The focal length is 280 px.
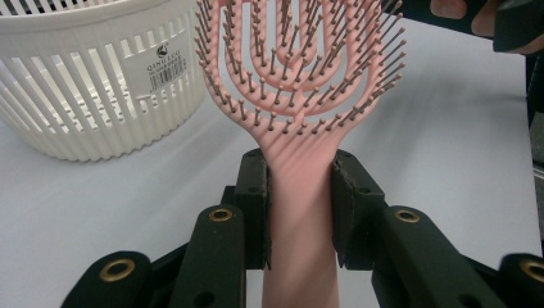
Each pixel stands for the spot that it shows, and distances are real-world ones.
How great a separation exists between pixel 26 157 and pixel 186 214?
0.129 metres

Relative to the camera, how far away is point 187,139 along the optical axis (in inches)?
8.67

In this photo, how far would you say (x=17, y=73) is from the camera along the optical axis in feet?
0.458

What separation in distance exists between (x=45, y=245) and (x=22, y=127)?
76mm

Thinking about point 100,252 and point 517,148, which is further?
point 517,148

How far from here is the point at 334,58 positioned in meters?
0.088

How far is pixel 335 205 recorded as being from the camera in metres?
0.088

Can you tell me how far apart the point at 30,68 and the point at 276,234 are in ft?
0.485

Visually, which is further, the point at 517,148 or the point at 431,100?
the point at 431,100

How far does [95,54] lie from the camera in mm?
158

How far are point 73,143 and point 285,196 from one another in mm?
162

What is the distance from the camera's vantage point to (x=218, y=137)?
8.80 inches

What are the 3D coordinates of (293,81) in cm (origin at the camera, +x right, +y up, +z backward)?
(0.7, 2.3, -8.7)

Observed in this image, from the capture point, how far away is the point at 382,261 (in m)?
0.071

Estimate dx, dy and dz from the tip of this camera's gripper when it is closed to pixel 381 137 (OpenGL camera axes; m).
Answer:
(0.084, 0.021, -0.125)

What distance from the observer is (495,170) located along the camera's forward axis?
0.223m

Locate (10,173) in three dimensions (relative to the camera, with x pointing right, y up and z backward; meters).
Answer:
(-0.177, -0.013, -0.188)

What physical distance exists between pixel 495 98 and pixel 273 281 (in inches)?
12.86

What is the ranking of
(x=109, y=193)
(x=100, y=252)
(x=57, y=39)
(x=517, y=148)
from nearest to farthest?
(x=57, y=39)
(x=100, y=252)
(x=109, y=193)
(x=517, y=148)

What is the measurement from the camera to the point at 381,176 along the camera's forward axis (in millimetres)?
210

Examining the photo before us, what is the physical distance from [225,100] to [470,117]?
0.273 meters

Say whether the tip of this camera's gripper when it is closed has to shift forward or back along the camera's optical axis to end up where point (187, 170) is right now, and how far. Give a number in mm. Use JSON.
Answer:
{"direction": "forward", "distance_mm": 87}

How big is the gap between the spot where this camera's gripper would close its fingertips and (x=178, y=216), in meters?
0.098

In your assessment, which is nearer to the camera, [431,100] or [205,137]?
[205,137]

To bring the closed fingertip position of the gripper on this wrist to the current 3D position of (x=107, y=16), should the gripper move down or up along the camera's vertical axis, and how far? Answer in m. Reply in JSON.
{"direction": "up", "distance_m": 0.075}

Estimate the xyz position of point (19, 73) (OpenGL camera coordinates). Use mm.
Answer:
(-128, 41, -140)

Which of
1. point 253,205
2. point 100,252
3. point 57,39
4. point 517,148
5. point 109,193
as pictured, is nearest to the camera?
point 253,205
